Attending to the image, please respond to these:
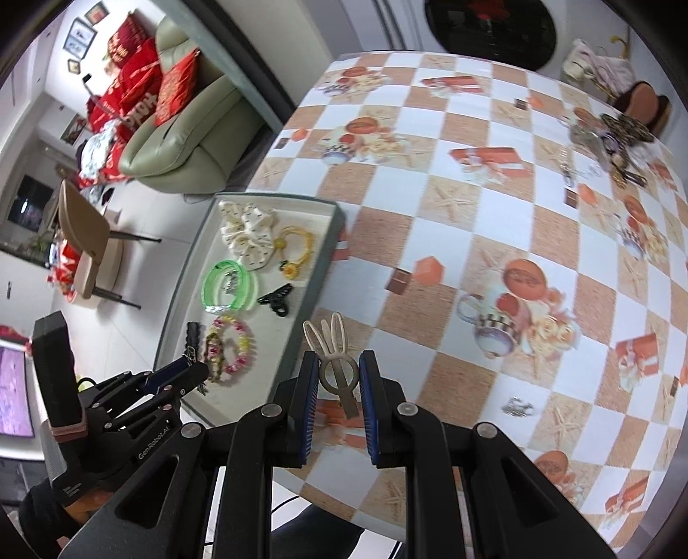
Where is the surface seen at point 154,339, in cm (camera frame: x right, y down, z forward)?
(-103.0, 26.0, 122.2)

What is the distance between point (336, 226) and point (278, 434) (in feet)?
0.81

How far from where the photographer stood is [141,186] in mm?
1814

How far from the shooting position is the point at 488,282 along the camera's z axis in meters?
0.23

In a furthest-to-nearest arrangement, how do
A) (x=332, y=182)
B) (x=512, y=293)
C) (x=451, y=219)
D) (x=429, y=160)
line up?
(x=332, y=182), (x=429, y=160), (x=451, y=219), (x=512, y=293)

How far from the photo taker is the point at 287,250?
31.7 centimetres

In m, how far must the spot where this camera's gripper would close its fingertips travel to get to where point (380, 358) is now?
0.13

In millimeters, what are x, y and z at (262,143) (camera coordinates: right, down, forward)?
(-406, -823, 1244)

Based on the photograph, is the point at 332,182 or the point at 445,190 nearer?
the point at 445,190

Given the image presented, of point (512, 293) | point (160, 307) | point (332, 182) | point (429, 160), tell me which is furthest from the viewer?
point (160, 307)

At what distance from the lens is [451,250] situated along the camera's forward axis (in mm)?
253

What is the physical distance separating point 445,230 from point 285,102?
3.402 feet

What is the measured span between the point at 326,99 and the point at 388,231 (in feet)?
0.98

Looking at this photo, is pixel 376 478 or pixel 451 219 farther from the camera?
pixel 451 219

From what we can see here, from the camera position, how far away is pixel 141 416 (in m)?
0.13

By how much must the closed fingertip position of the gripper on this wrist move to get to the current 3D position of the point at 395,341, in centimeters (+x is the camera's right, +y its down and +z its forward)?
(5.6, 1.0, 12.3)

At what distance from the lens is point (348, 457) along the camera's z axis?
0.24m

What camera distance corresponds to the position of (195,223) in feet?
4.23

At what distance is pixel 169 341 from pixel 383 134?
0.43m

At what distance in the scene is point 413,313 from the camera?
0.25 metres

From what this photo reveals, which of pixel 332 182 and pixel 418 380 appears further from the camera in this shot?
pixel 332 182

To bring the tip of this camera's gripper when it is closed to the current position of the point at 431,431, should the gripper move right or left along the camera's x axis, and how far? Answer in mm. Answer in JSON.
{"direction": "right", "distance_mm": 25}

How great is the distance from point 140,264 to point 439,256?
190.3cm

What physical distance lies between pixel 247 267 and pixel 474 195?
0.28 metres

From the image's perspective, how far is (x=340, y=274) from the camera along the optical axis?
290 millimetres

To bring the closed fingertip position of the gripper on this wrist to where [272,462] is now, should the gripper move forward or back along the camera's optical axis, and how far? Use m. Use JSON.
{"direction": "back", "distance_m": 0.066}

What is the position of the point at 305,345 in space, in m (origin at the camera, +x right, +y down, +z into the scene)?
(-0.034, 0.056, 0.283)
